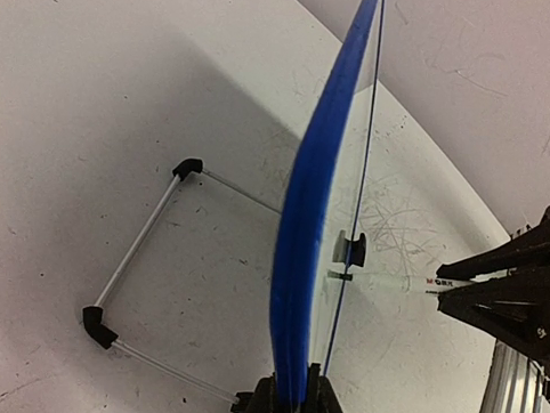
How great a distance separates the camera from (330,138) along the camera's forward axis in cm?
6.2

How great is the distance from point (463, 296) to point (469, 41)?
0.55m

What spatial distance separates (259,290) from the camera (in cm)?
27.9

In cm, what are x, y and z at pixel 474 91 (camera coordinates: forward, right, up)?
(58.9, 34.2, 19.7)

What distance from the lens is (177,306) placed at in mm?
238

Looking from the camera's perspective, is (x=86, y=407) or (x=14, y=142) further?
(x=14, y=142)

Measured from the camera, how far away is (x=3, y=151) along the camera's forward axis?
22.0 centimetres

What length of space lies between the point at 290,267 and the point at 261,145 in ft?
1.06

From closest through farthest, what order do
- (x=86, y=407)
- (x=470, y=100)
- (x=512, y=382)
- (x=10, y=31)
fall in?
(x=86, y=407) → (x=10, y=31) → (x=512, y=382) → (x=470, y=100)

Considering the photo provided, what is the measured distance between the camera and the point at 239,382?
9.05 inches

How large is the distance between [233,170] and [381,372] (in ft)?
0.70

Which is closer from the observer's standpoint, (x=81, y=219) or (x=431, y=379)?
(x=81, y=219)

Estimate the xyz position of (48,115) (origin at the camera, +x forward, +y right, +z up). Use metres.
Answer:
(0.255, -0.172, 0.066)

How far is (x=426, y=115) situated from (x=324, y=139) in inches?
25.97

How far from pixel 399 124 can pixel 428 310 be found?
326 millimetres

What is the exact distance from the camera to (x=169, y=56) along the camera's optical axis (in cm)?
37.0

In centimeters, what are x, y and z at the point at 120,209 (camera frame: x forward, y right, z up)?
(25.2, -10.6, -0.2)

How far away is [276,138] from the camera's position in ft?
1.28

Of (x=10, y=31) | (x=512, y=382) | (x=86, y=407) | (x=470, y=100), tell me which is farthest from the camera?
(x=470, y=100)

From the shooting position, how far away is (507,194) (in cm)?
61.8

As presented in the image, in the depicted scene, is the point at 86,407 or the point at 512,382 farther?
the point at 512,382

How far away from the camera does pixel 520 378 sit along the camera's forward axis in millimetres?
375

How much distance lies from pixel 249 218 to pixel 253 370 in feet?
0.40
